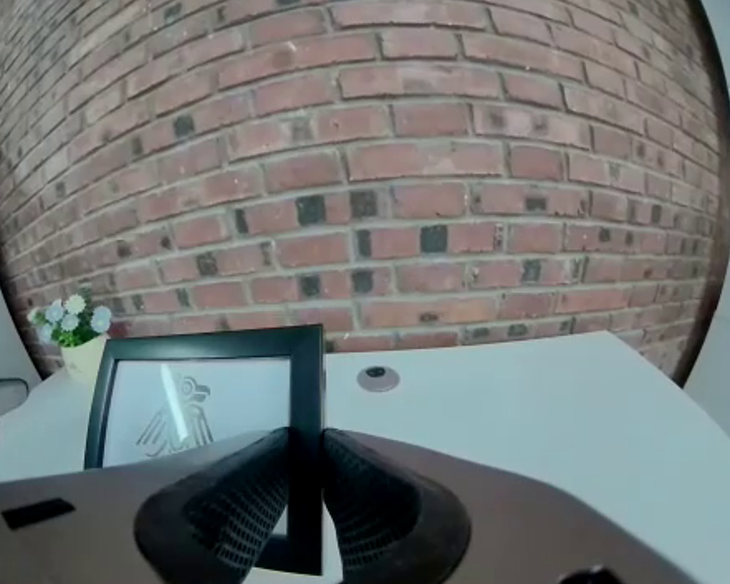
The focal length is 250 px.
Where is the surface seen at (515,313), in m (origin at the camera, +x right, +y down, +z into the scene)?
(0.263, 0.033, 0.420)

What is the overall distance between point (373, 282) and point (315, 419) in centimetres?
29.8

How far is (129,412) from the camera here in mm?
90

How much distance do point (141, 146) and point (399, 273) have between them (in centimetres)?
47.9

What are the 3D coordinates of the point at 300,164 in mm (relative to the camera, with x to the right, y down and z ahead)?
(-85, -182, 328)

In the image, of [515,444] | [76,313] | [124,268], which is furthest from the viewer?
[124,268]

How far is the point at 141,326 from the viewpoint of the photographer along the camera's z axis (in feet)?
1.276

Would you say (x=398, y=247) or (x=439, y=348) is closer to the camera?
(x=398, y=247)

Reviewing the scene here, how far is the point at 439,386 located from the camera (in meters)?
0.318

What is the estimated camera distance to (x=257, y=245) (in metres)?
0.360

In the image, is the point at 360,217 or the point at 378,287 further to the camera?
the point at 378,287

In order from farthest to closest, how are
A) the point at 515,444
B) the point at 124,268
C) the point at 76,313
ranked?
1. the point at 124,268
2. the point at 76,313
3. the point at 515,444

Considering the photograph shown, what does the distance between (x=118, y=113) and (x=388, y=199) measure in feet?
1.614

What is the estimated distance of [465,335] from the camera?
428mm

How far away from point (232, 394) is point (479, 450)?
243 millimetres

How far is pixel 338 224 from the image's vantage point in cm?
36.0

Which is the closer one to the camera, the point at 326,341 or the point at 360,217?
the point at 360,217

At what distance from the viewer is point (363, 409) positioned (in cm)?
28.1

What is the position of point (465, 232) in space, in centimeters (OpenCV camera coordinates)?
(15.2, -8.9, 37.3)

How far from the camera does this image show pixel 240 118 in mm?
297

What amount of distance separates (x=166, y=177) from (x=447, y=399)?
0.528m

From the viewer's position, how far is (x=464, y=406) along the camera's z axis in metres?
0.282

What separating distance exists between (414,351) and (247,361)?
1.055ft
